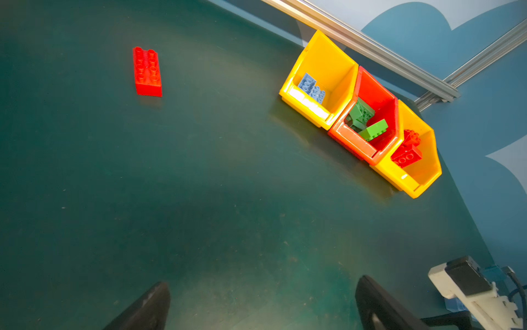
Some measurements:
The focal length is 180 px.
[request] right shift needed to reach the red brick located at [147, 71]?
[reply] Nope.
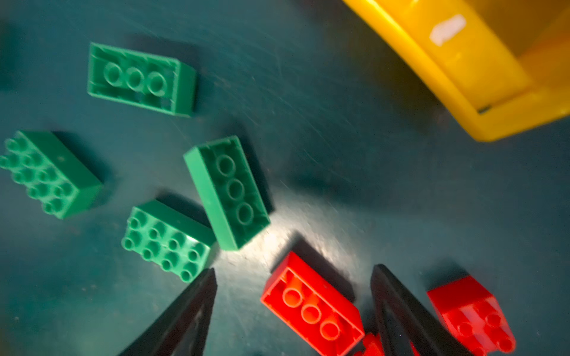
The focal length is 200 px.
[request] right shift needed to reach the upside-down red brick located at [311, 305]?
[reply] Yep.
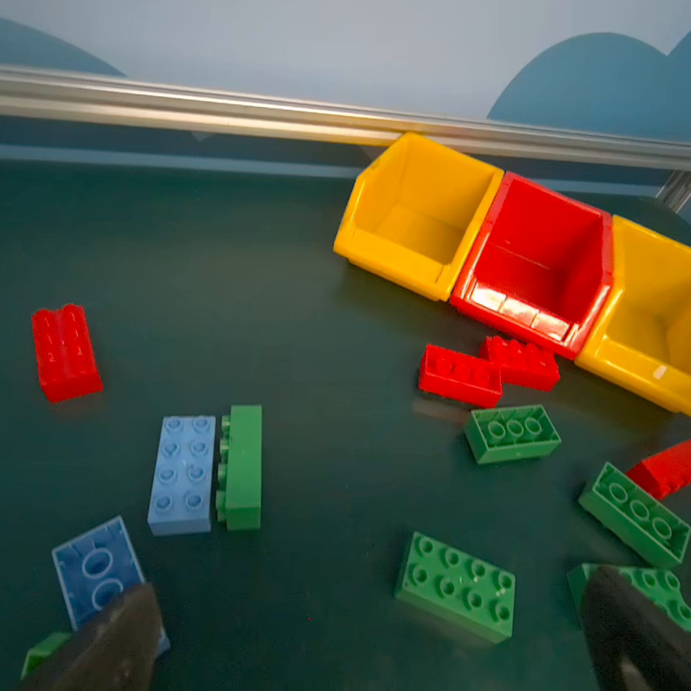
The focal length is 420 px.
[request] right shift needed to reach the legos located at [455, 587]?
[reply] Yep.
